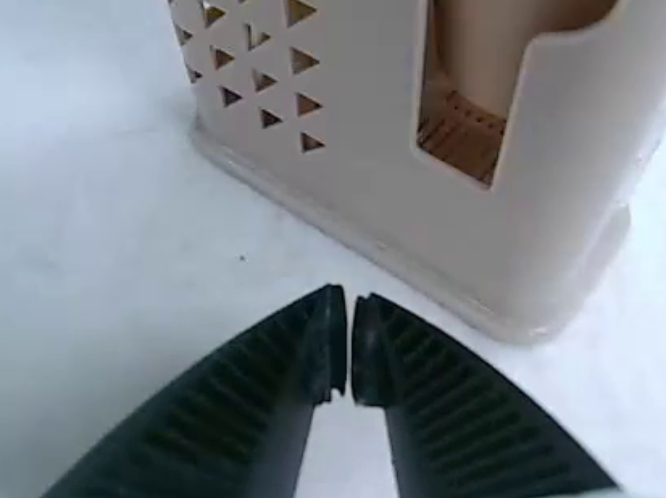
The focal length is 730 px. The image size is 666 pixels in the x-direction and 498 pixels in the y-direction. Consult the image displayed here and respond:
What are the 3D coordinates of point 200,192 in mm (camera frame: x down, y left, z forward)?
(-18, 42, 235)

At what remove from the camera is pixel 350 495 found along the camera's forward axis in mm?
183

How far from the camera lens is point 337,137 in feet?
0.640

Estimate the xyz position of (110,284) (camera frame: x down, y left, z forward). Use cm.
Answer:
(1.0, 6.4, 21.8)

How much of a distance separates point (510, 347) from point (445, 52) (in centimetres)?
8.7

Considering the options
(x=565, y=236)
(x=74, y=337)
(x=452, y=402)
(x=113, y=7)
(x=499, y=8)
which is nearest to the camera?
(x=452, y=402)

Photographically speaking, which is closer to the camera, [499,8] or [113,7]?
[499,8]

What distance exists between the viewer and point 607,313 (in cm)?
20.7

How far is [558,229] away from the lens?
0.559ft

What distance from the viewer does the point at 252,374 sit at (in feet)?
0.353

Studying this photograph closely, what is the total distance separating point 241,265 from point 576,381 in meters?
0.100

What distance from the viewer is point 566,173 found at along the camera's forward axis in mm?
152

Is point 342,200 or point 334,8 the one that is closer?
point 334,8

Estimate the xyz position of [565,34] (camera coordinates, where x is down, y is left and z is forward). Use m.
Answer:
(-0.038, -0.041, 0.124)

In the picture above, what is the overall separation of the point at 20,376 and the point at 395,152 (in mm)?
117

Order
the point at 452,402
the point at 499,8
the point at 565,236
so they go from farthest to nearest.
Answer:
1. the point at 565,236
2. the point at 499,8
3. the point at 452,402

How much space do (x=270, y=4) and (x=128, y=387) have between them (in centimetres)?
10.6

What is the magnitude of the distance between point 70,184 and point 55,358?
6.1 centimetres

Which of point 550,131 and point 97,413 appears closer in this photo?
point 550,131

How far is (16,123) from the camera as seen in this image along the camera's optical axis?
25.5cm

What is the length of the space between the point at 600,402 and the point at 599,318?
0.081ft

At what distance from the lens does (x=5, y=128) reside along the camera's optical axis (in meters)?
0.254

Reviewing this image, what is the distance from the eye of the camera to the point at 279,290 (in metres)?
0.215
